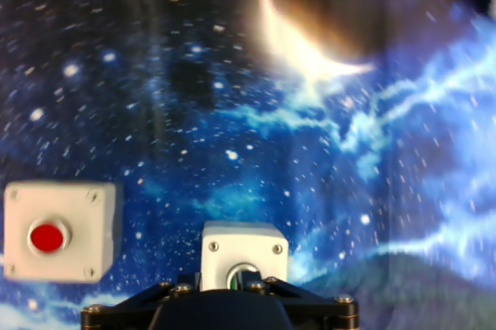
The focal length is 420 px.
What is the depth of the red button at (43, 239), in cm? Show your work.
Real size ~ 2.3 cm
Opposite edges: (33, 245), (61, 231)
Size in the image = sqrt((61 - 33)**2 + (245 - 231)**2) = 31 px
Distance = focal length * real size / size in the image = 420 * 2.3 / 31 = 31.2 cm
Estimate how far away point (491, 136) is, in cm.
41.6
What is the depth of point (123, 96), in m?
0.40
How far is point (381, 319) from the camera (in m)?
0.42
